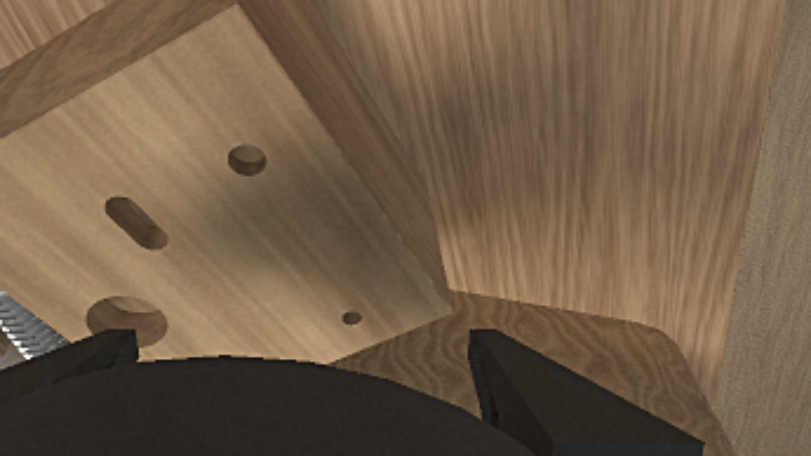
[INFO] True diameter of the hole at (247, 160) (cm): 0.8
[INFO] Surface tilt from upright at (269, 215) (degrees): 90
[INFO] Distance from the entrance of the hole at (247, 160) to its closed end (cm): 0.5
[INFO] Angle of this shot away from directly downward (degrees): 42
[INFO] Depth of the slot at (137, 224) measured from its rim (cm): 0.8
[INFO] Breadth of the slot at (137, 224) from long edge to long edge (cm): 0.7
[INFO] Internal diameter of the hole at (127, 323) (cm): 2.0
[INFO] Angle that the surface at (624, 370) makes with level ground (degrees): 90
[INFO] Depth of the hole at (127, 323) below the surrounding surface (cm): 1.2
